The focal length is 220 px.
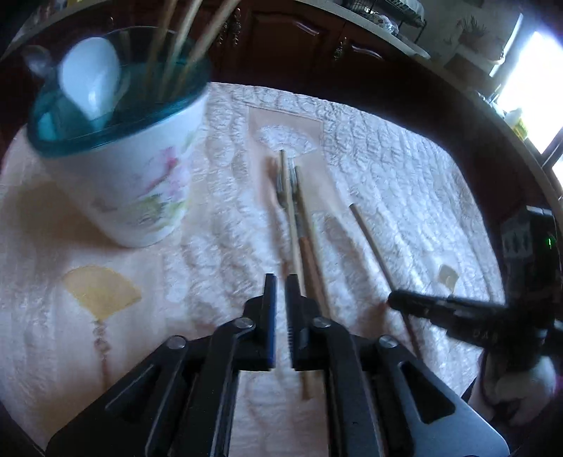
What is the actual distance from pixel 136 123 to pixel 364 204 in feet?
0.812

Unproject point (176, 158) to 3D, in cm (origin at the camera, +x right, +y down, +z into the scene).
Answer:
(-5.5, -3.9, 10.3)

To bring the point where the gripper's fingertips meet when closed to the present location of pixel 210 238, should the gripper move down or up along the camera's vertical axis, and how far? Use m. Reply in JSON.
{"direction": "up", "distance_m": 0.028}

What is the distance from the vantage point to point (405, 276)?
0.209 metres

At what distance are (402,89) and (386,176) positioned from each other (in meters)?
0.819

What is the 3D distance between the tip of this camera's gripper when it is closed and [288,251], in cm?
5.8

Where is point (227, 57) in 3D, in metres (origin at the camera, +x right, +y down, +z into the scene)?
(-0.169, -0.576, 0.539)

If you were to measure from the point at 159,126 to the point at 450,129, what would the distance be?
0.972m

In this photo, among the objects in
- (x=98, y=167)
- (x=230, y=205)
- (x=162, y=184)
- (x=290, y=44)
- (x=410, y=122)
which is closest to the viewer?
(x=98, y=167)

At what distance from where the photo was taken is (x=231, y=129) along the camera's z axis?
8.87 inches

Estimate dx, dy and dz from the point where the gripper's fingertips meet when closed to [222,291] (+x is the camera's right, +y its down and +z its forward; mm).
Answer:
(-41, 11, 24)

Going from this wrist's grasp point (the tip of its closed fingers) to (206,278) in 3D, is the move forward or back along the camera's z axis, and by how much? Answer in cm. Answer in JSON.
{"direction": "forward", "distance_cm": 2.6}

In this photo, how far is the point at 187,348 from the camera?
0.065 m

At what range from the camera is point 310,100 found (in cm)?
25.8

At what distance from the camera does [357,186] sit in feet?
0.870

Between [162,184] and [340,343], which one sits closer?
[340,343]

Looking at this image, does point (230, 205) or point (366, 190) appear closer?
point (230, 205)

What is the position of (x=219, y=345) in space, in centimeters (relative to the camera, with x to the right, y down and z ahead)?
(-2.1, 4.0, 6.6)

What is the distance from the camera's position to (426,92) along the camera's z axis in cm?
62.4

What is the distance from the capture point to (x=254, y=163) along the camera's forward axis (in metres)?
0.231

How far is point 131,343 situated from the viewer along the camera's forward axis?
112 millimetres

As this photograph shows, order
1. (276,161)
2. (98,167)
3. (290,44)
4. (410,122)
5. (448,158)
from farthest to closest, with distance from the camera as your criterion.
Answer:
1. (410,122)
2. (290,44)
3. (448,158)
4. (276,161)
5. (98,167)

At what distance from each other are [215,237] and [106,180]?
10.7 centimetres

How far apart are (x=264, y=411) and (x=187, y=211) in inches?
6.89

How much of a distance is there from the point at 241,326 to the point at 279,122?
23.7 centimetres

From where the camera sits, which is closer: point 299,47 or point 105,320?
point 105,320

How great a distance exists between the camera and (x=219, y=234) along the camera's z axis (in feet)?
0.584
